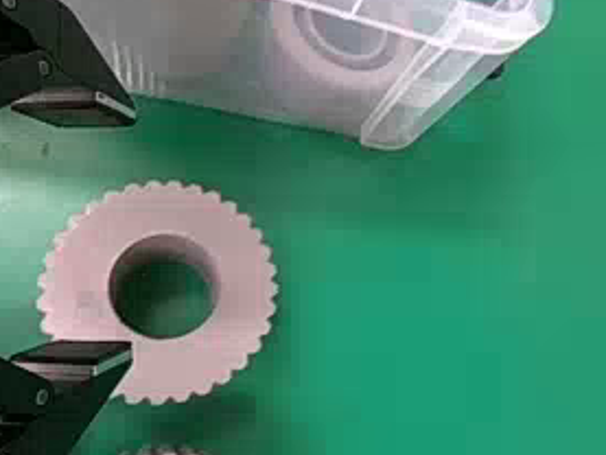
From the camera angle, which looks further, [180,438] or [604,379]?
[604,379]

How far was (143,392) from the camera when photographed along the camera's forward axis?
0.21 meters

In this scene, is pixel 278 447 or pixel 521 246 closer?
pixel 278 447

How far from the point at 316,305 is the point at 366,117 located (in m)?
0.13

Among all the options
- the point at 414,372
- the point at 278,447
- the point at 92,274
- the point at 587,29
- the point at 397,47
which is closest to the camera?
the point at 92,274

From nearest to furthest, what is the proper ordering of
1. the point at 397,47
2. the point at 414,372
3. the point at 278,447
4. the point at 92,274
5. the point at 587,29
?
the point at 92,274, the point at 397,47, the point at 278,447, the point at 414,372, the point at 587,29

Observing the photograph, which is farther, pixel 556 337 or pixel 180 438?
pixel 556 337

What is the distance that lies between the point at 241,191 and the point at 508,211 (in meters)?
0.21

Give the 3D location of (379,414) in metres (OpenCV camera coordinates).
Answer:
(0.047, 0.114, 0.283)

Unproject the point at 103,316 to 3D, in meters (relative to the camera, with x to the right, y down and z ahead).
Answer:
(-0.087, 0.039, 0.213)

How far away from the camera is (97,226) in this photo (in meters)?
0.22

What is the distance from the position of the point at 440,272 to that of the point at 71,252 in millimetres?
229

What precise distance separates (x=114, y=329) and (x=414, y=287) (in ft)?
0.62

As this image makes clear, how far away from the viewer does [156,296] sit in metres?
0.27

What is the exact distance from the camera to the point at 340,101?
293 millimetres

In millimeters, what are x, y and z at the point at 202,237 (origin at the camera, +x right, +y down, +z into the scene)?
(-49, 5, 235)

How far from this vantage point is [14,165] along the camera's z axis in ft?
0.89

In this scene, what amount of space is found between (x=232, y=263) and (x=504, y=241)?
0.22 m

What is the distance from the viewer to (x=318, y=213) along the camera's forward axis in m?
0.31

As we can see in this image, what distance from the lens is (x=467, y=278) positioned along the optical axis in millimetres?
331

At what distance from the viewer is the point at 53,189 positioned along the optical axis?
10.70 inches

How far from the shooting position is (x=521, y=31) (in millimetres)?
220

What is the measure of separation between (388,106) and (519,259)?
0.16 meters
